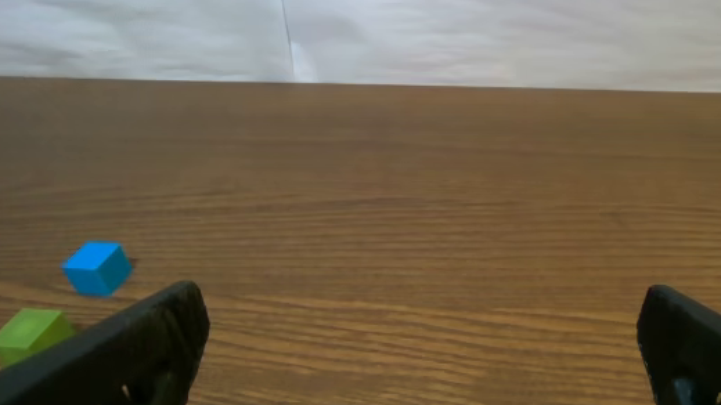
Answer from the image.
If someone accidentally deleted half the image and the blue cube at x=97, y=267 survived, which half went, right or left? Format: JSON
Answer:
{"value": "right"}
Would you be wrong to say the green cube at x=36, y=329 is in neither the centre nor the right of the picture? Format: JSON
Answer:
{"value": "no"}
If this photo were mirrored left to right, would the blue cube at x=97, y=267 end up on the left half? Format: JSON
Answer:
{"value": "no"}
